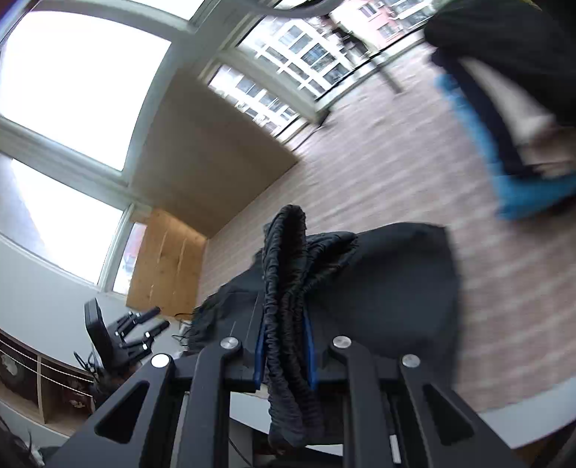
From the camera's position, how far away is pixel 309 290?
0.102 m

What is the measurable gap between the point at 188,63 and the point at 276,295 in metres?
0.568

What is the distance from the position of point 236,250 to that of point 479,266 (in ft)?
2.196

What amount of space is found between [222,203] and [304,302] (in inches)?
27.59

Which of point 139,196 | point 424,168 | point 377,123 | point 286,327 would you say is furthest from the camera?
point 139,196

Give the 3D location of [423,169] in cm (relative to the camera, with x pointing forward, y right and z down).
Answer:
(32.0, 22.3, -10.7)

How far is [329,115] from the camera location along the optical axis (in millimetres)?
598

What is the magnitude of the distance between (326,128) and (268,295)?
1.976 feet

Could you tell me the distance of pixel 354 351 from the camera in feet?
0.216

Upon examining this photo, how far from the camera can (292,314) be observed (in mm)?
89

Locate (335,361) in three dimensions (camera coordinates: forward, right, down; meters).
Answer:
(0.065, 0.016, 0.041)

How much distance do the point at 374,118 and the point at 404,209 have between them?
0.841ft

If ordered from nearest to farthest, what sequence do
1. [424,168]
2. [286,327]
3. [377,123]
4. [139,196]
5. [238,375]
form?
1. [238,375]
2. [286,327]
3. [424,168]
4. [377,123]
5. [139,196]

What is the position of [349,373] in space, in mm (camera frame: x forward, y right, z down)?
(56, 18, 41)

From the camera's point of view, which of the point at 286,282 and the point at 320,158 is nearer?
the point at 286,282

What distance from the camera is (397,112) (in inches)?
15.78

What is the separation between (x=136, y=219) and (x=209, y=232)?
354 millimetres

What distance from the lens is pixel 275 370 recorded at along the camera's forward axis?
7.5cm

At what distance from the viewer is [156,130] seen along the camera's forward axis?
52.2 cm

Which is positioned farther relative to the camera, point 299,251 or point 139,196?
point 139,196

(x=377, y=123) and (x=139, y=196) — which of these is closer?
(x=377, y=123)

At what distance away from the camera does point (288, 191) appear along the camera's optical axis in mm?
618

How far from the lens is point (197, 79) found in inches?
16.71
